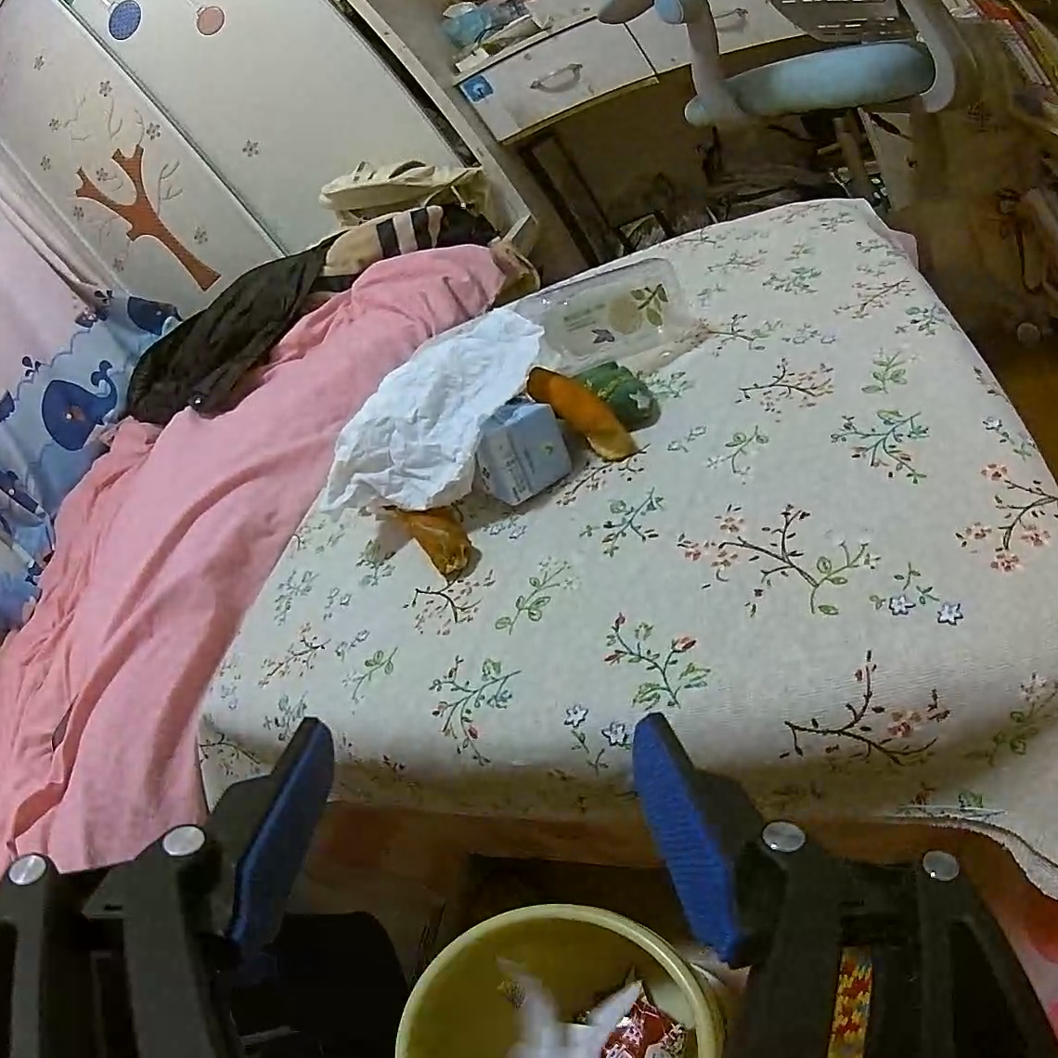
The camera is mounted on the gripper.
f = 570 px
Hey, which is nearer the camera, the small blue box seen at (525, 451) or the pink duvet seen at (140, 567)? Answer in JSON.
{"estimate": "small blue box"}

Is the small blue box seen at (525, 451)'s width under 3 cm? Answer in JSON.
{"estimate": false}

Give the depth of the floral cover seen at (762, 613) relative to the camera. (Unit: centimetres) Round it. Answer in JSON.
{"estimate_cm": 18}

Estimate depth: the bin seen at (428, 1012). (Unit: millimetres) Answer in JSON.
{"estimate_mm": 319}

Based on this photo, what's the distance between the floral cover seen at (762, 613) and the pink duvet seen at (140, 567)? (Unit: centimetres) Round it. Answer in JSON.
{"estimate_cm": 52}

